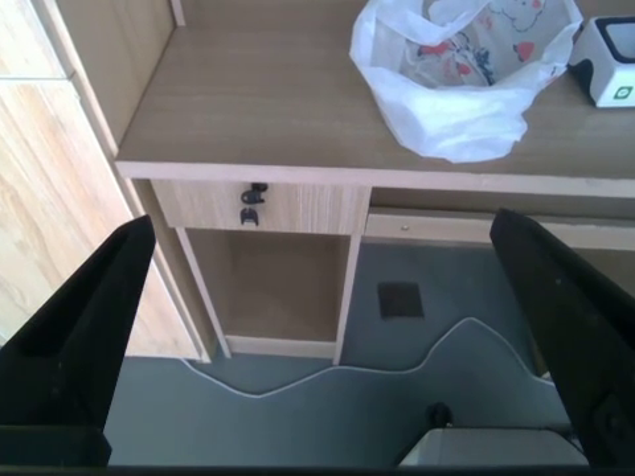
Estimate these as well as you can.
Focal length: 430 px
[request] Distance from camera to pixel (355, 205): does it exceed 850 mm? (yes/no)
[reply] No.
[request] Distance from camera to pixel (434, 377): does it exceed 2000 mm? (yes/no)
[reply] No.
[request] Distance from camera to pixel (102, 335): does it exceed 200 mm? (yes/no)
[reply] No.
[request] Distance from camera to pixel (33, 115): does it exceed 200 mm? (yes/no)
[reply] Yes.
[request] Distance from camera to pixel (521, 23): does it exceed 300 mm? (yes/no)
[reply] Yes.
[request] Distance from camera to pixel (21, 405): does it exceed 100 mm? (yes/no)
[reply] No.
